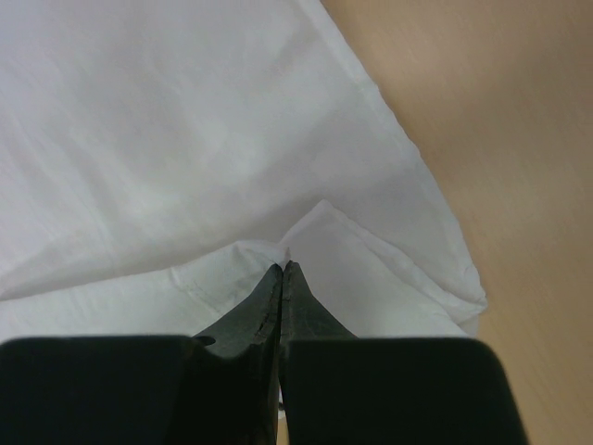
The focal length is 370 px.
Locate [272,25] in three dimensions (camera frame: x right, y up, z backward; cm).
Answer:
(-1.1, 8.9, -16.3)

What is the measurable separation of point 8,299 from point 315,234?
0.21m

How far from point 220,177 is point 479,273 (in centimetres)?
14.0

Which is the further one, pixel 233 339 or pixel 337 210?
pixel 337 210

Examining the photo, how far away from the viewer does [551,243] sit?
0.17m

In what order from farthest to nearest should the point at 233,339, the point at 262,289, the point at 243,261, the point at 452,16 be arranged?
the point at 243,261
the point at 452,16
the point at 262,289
the point at 233,339

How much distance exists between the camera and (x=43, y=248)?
0.22m

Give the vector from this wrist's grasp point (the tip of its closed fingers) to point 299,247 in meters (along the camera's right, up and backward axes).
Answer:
(0.006, 0.008, -0.042)

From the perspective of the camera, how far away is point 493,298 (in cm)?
18.6

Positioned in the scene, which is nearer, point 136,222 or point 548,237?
point 548,237

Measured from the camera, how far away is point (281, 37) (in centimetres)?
16.4

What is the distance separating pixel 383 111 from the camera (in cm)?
16.7

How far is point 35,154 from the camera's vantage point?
7.91 inches

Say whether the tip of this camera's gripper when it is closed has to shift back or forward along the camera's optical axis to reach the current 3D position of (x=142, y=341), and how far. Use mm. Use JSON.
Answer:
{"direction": "back", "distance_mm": 115}

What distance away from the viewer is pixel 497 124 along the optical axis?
163 millimetres

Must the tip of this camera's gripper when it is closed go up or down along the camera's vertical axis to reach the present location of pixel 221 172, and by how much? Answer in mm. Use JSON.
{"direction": "up", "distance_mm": 46}

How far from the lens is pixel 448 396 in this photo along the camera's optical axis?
0.100ft

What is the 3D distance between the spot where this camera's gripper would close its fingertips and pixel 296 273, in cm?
1.9

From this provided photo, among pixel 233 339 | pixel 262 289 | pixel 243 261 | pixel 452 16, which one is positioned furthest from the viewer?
pixel 243 261

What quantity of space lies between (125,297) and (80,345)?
8.28 inches

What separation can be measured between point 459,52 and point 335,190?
0.265 feet

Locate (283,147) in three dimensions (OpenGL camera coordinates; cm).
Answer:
(-0.7, 3.8, -17.9)

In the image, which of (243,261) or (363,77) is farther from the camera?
(243,261)

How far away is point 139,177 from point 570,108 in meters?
0.21

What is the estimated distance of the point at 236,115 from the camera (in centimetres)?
17.7

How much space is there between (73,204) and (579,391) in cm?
29.6

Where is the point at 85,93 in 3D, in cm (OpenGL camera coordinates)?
(-10.7, 6.6, -18.2)
